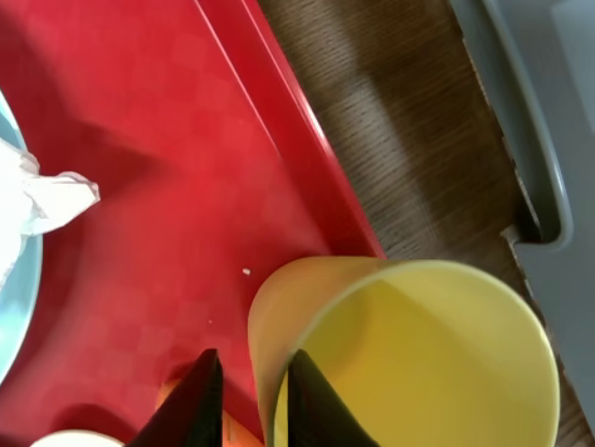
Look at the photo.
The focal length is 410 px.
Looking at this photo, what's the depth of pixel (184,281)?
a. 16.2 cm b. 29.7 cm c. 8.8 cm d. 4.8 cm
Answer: a.
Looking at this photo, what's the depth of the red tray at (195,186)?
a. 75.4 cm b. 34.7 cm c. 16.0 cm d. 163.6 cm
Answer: c.
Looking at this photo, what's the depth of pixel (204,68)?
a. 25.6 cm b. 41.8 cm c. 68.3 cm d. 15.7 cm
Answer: d.
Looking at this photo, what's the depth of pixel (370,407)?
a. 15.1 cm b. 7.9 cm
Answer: a.
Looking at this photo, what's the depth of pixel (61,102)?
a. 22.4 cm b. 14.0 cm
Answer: b.
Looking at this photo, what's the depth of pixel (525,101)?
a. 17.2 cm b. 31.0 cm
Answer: a.
